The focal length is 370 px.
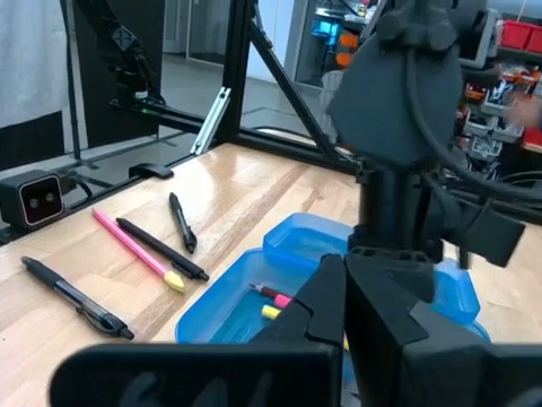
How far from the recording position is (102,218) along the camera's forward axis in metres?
0.422

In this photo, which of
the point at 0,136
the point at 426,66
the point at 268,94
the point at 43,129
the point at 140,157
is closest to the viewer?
the point at 426,66

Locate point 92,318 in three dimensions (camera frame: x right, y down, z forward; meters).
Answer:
(-0.135, 0.087, 0.292)

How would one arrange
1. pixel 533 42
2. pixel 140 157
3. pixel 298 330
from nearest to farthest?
pixel 298 330, pixel 533 42, pixel 140 157

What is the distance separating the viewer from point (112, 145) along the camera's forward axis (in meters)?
2.821

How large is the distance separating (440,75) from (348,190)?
1.471 feet

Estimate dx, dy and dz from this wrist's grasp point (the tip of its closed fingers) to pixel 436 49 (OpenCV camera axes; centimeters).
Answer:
(6.1, -9.5, 6.7)

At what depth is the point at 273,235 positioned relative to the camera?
1.310ft

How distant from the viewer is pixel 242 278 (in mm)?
333

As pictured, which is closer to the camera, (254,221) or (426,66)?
(426,66)

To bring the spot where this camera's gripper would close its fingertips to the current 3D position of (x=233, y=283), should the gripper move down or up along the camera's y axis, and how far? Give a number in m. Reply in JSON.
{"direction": "down", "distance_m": 0.049}

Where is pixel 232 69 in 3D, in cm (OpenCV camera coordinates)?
(-7.0, -24.7, 69.0)

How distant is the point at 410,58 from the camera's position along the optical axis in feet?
0.578

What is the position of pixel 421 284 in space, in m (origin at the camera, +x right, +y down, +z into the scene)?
(0.081, 0.043, 0.190)

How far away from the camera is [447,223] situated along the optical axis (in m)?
0.245

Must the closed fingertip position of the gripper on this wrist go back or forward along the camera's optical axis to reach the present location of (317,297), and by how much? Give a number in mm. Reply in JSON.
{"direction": "back", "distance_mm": 33}

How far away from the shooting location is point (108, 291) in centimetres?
32.8

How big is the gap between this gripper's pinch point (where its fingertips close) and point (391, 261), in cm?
10.4

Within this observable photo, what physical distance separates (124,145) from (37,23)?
3.337ft

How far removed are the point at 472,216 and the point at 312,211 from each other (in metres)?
0.291

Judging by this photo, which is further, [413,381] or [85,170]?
[85,170]

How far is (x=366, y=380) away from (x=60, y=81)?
2.646 meters

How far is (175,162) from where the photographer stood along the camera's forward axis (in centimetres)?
61.8

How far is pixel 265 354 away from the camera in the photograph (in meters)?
0.035
